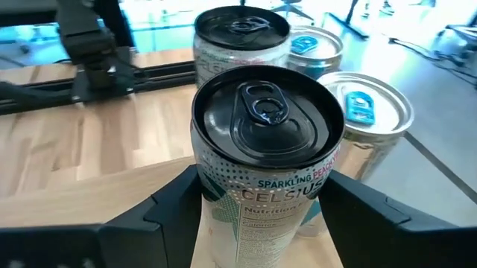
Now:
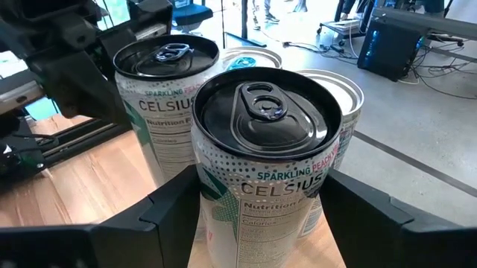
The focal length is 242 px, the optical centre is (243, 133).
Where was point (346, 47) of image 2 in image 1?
[469, 61]
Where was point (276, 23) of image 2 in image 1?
[389, 14]
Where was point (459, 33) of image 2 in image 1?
out of view
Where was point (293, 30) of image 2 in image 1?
[407, 25]
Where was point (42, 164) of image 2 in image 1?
[131, 89]
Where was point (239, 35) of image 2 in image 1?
[343, 19]
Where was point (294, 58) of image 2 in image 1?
[393, 59]
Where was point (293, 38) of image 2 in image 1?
[402, 35]
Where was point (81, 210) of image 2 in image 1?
[147, 134]
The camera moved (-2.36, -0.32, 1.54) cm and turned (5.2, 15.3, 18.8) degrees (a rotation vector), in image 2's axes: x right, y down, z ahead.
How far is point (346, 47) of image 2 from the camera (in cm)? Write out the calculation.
In image 1: (469, 61)
Lens distortion: small
Corrected for the turn = (469, 61) rotated by (-5.2, -15.3, -18.8) degrees = (343, 47)
Parallax in x = 343 - 346 = -3 px, too small to triangulate
Depth: about 293.8 cm
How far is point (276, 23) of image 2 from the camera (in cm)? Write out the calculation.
In image 1: (389, 14)
Lens distortion: small
Corrected for the turn = (389, 14) rotated by (-5.2, -15.3, -18.8) degrees = (273, 24)
Parallax in x = 273 - 276 = -3 px, too small to triangulate
Depth: about 356.5 cm
